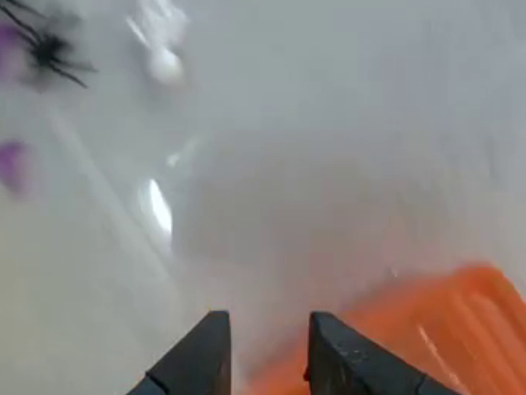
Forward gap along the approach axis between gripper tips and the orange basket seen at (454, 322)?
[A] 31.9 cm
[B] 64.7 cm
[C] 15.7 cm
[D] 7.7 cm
D
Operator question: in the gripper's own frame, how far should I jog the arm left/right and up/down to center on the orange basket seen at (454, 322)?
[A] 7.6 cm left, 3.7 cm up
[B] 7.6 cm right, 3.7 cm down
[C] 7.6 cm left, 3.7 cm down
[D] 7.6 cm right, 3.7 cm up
B
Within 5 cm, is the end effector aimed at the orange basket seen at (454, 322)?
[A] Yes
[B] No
B
